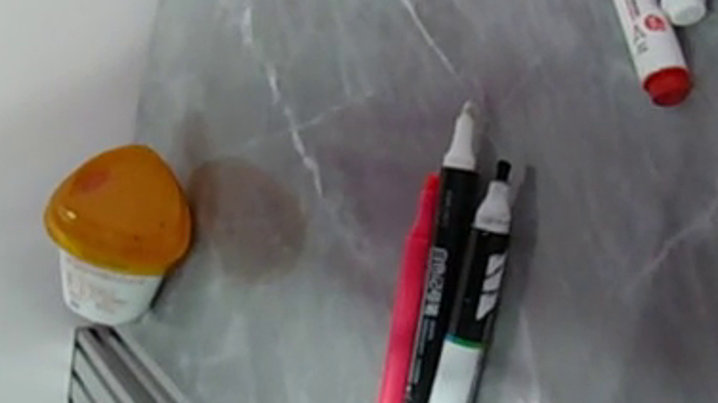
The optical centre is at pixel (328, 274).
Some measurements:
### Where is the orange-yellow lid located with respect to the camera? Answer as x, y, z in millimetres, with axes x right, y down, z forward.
(-136, -32, 499)

